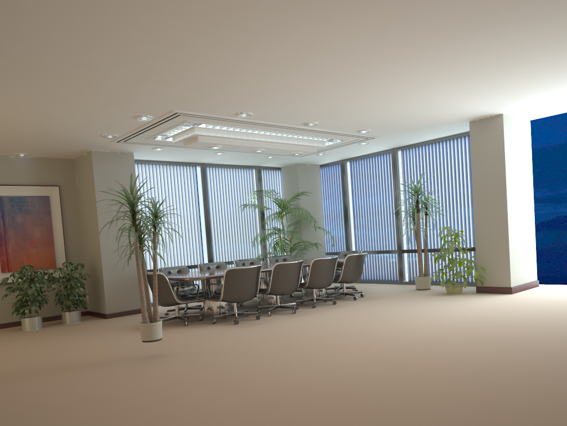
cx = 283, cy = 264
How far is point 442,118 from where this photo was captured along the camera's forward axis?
8208mm

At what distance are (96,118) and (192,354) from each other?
3.56m

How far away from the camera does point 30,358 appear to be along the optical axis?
5.95 meters

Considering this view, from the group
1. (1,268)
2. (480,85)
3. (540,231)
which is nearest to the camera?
(480,85)

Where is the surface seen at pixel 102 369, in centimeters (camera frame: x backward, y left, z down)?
(-513, 190, 109)

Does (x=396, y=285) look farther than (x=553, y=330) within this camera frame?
Yes

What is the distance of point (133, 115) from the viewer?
6639 mm

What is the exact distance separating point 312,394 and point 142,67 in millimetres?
3584

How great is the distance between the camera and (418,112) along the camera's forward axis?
25.1 feet

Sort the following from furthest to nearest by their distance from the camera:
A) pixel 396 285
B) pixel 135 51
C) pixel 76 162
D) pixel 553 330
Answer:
pixel 396 285
pixel 76 162
pixel 553 330
pixel 135 51

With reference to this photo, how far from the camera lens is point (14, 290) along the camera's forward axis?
27.3ft

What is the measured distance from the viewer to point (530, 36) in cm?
485

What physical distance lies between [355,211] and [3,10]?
927 centimetres

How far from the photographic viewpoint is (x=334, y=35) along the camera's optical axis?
446 cm

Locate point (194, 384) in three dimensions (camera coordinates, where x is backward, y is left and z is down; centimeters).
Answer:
(-432, 79, 106)

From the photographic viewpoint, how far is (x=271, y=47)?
4638 millimetres

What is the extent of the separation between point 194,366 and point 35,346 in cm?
305

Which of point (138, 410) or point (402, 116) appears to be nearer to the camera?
point (138, 410)

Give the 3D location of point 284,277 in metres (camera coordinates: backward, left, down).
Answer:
(-7.78, -0.01, 0.19)

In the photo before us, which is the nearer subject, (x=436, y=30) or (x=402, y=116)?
(x=436, y=30)

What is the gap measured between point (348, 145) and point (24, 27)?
23.1 feet

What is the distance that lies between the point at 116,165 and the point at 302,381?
649 cm

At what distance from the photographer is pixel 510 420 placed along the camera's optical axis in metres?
3.04
